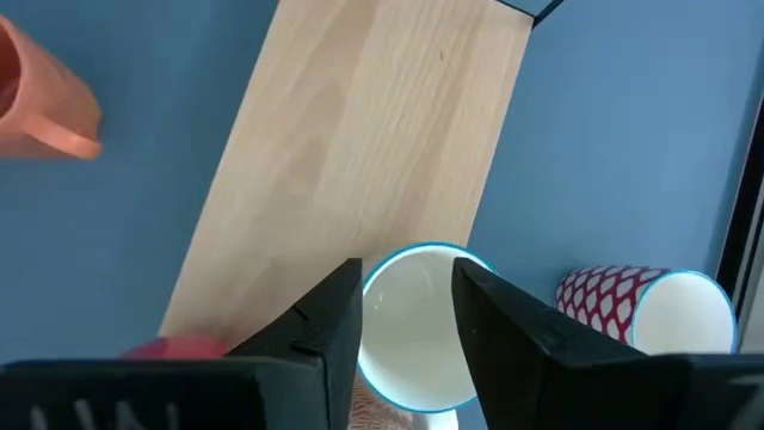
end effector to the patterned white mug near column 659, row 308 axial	13.8 centimetres
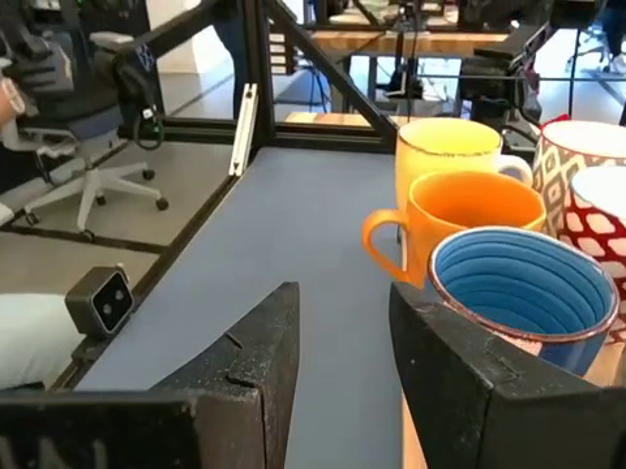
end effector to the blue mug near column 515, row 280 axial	11.8 centimetres
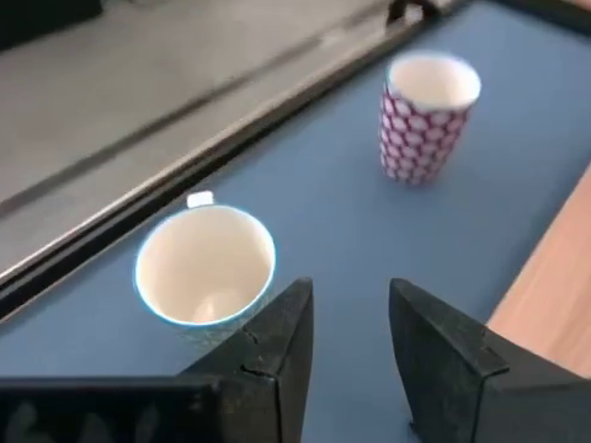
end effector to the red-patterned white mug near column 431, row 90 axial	26.3 centimetres
